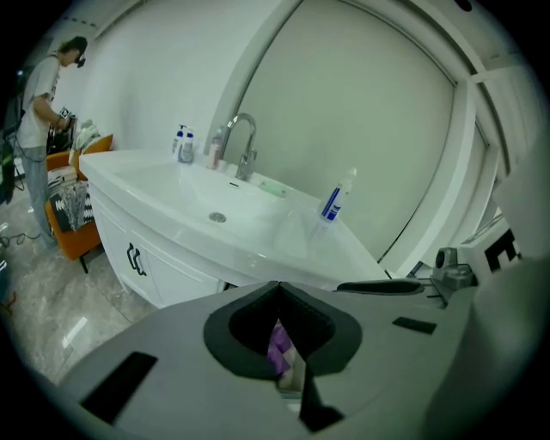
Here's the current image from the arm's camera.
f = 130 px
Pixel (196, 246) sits 17.6 cm from the camera.
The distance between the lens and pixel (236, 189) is 52.1 cm.
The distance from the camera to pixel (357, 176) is 74.1 cm.
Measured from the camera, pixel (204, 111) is 49.9 cm away.
